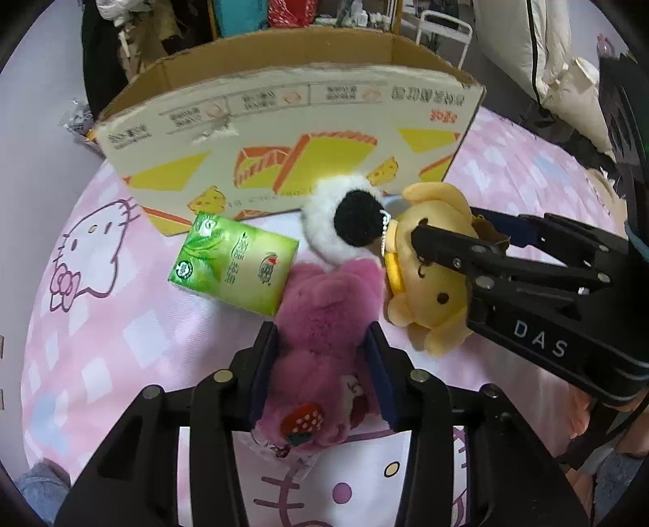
[request] How far back from the lens is the yellow dog plush at 430,264 (cm)? Round it.
[reply] 13 cm
[request] Tell me the distance from the camera to the open cardboard box at 283,133. Answer in cm. Round it.
[reply] 12 cm
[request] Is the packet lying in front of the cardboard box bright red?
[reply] No, that packet is green.
[request] I'd like the distance from the camera to the green tissue pack at 235,264. Answer in cm. Round it.
[reply] 15 cm
[request] Work out how far the pink furry plush at 320,324 is from the camera's viewpoint. Answer in cm. Round it.
[reply] 11 cm
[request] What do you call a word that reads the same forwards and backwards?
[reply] A palindrome.
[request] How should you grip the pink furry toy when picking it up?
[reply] Gently, around its soft body.
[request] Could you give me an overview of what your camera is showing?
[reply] I see a round table with a pink cat-print cover, holding an open cardboard box, a green packet and several plush toys. My black gripper is around a pink furry plush, and another black gripper reaches in from the right near a yellow plush. Behind the table there are bags and a puffy white garment.
